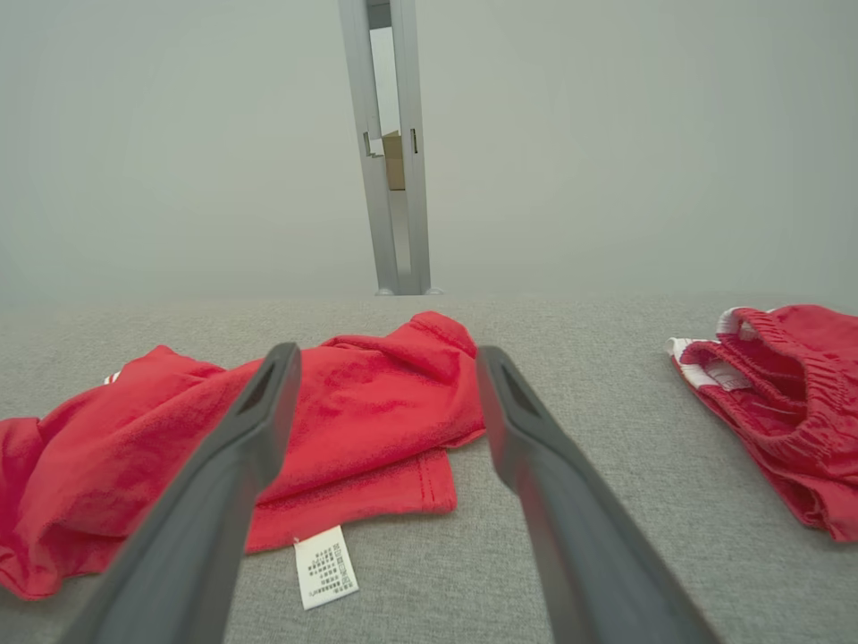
the white label at pixel (325,573) real width: 2.5 centimetres
